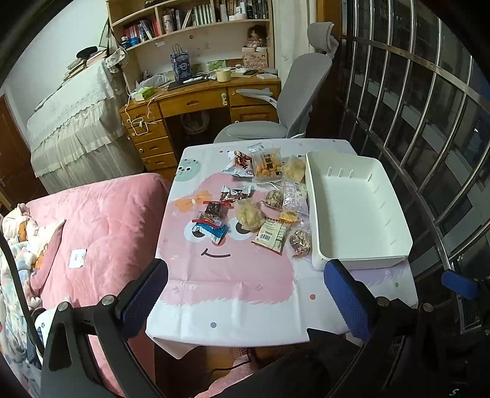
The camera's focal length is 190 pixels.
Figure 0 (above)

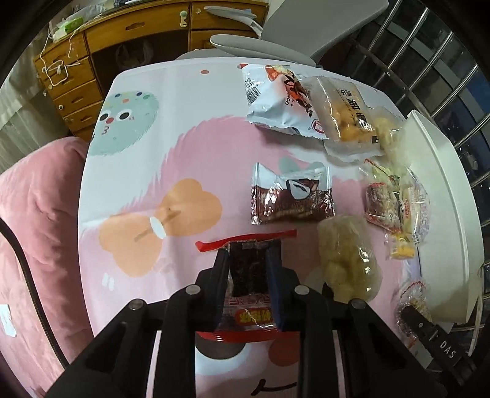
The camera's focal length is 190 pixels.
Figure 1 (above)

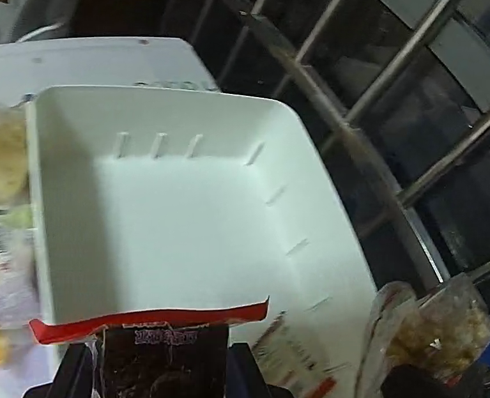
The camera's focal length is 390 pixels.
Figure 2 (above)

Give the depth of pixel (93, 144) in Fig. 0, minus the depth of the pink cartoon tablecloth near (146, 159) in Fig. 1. 95.8cm
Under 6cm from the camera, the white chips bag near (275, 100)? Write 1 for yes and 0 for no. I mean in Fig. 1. 0
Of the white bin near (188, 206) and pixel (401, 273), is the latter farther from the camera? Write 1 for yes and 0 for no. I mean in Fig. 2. 1
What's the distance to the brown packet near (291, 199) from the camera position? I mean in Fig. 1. Around 15.2cm
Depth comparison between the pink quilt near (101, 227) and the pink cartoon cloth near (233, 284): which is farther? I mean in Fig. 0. The pink quilt
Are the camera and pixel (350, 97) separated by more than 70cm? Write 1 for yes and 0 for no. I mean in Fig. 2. 0
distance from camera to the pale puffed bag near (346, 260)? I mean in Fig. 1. Around 12.7cm
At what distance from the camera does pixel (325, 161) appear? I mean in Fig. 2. Around 52.5cm
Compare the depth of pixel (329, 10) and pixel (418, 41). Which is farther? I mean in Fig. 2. Pixel (329, 10)
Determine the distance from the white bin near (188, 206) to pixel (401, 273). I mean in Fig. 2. Around 27.2cm
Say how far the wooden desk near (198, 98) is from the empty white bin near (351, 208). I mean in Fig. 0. Around 114.7cm
